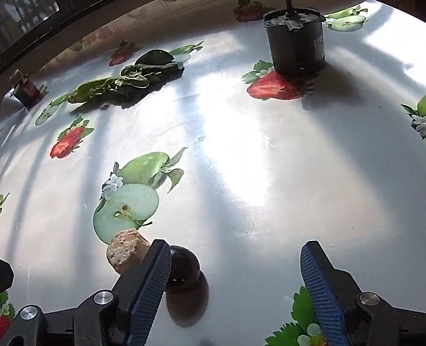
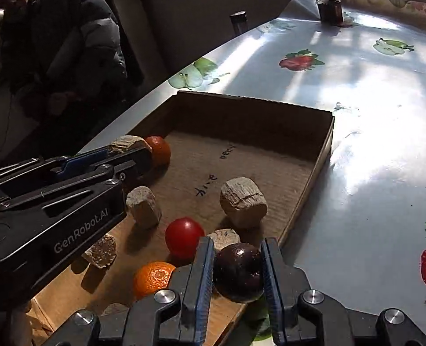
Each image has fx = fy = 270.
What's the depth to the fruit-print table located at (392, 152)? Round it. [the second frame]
22cm.
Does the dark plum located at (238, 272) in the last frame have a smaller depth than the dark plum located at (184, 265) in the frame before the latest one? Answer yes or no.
Yes.
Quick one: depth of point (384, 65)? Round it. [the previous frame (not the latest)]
22cm.
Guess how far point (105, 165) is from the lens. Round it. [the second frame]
15cm.
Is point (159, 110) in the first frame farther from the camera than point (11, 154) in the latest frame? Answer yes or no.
No.
